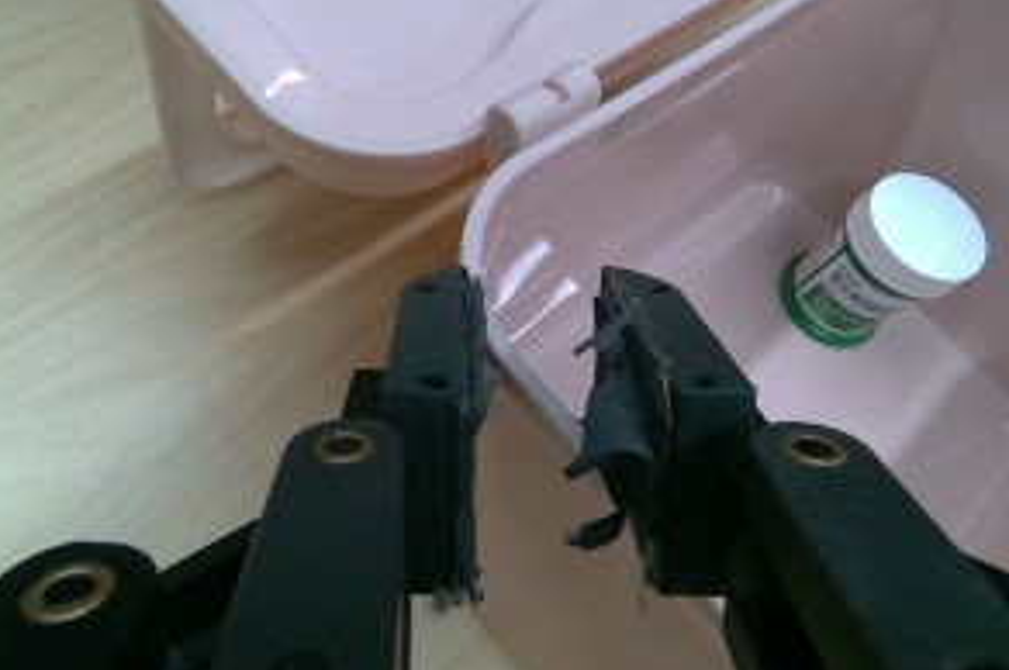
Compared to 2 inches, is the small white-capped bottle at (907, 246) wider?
no
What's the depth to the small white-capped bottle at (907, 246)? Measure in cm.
Around 23.1 centimeters.
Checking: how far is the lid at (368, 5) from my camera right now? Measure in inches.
Looks like 7.2 inches.
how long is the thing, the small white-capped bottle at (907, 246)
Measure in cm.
6.4 centimeters or so.
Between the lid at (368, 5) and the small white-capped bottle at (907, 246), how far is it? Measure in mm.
176 millimeters or so.
